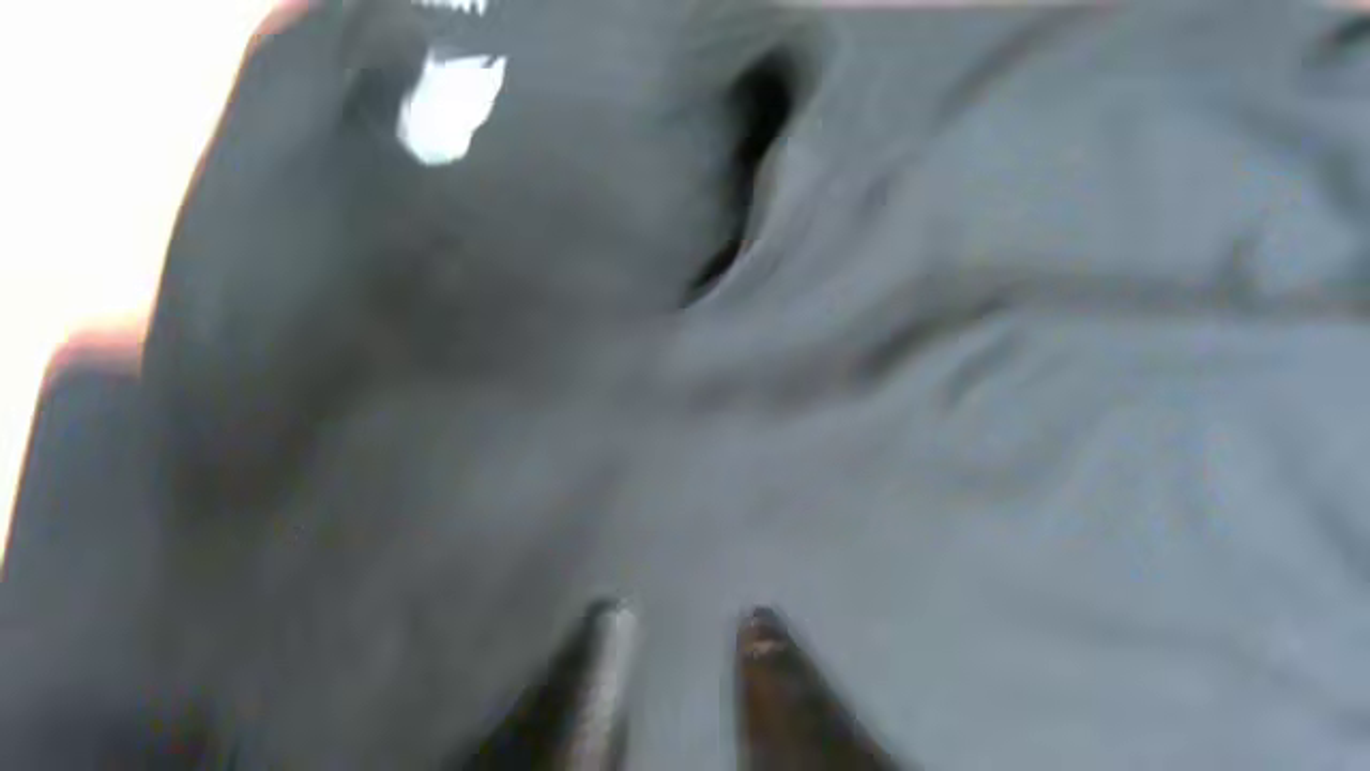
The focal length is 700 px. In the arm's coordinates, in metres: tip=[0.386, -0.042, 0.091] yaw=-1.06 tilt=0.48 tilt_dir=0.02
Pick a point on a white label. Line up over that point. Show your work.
White label: at (448, 108)
Where the gripper would land: (596, 493)
Gap right in the image: about -0.039 m
Gap up in the image: about 0.102 m
Image right, in the arm's axes = (cos(yaw), sin(yaw)) = (cos(-1.06), sin(-1.06)) = (0.489, -0.872)
Image up, in the arm's axes = (-sin(yaw), cos(yaw)) = (0.872, 0.489)
Move = gap right * image right + gap up * image up = -0.039 * (0.489, -0.872) + 0.102 * (0.872, 0.489) = (0.070, 0.084) m
Goal = tip + move = (0.386, -0.042) + (0.070, 0.084) = (0.456, 0.042) m
Distance to move = sqrt(0.070^2 + 0.084^2) = 0.109 m
Lined up before moving (within 0.02 m)? 0.109 >= 0.02, so no
